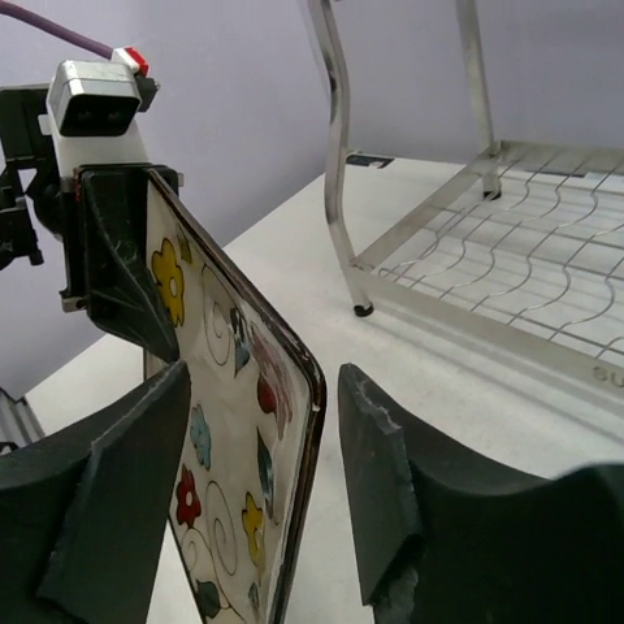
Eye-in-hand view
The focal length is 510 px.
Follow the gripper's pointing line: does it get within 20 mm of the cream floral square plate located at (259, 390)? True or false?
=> false
